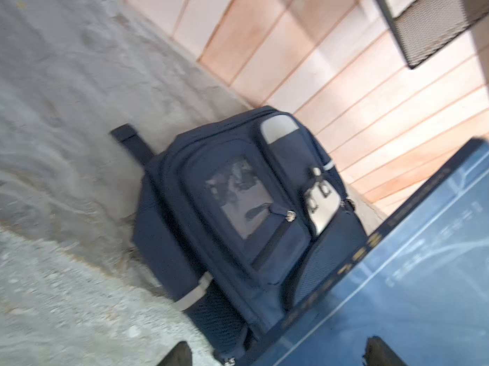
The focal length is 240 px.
(1) Which side of the photo is the dark-blue book @ (471, 283) not on, left or right?
Solution: Left.
(2) Holding the gripper still, which way must the dark-blue book @ (471, 283) be shifted, left or right as the camera sees it, to end up at the gripper?
Solution: Left.
